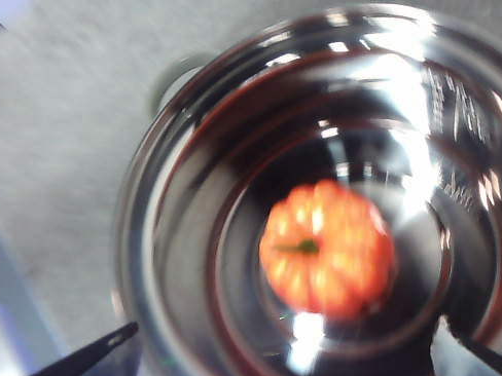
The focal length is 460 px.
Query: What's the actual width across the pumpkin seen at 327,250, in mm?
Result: 78 mm.
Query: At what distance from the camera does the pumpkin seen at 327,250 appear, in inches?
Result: 9.8 in.
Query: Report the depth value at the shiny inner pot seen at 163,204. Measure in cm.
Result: 27.0 cm.
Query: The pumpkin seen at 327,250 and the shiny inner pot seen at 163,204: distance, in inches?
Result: 3.9 in.
